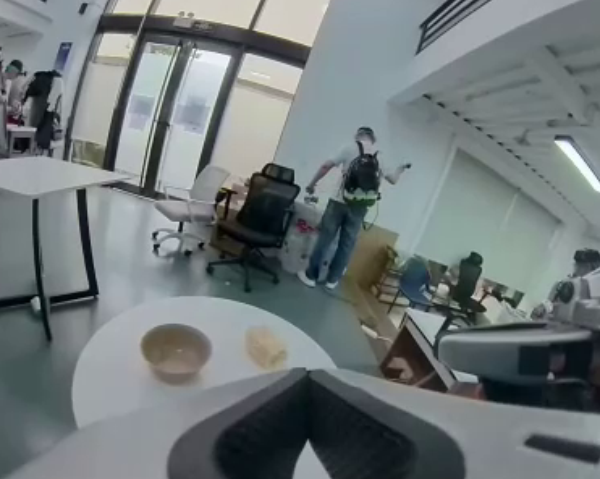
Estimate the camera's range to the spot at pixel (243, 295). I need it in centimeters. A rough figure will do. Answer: 188
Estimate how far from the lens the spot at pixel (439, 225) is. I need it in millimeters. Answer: 3521
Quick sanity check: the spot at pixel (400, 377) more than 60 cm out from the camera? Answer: yes
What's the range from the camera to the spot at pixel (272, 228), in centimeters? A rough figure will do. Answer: 235
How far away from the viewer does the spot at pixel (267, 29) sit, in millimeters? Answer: 2800
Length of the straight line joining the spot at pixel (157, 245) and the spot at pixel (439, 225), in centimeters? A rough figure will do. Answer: 381
